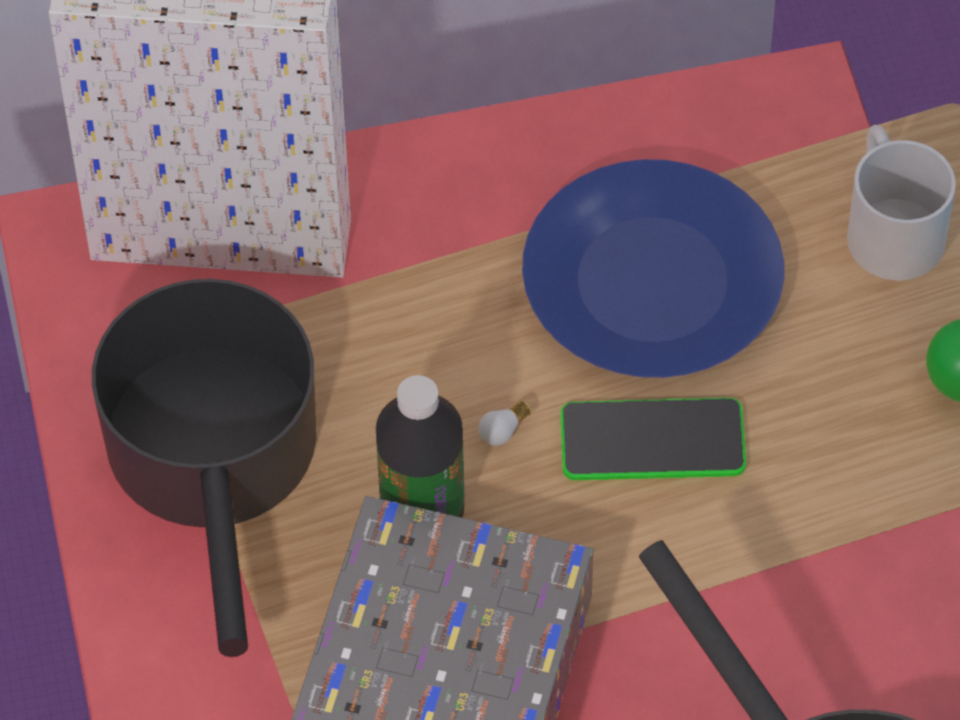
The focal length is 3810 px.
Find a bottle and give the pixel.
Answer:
[421, 449]

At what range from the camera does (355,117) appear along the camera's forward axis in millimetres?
3482

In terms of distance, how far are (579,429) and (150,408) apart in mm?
337

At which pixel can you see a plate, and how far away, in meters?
(653,268), 3.058 meters

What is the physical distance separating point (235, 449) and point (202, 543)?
0.084 meters

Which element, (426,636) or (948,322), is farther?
(948,322)

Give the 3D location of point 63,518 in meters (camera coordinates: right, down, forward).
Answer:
(-0.322, 0.122, 2.945)

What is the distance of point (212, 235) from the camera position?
9.927 feet

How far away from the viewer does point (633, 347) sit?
301.4 cm

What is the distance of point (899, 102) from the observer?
154.47 inches

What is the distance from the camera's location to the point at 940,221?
118.24 inches

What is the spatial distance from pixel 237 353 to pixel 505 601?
0.345 m

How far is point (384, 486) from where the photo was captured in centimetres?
288.5

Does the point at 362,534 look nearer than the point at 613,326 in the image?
Yes

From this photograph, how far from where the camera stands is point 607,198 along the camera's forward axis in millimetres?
3084

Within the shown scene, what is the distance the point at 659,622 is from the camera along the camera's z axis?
2.892m

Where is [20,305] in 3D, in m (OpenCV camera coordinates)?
(-0.368, -0.044, 3.050)

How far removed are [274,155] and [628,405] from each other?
0.340 metres
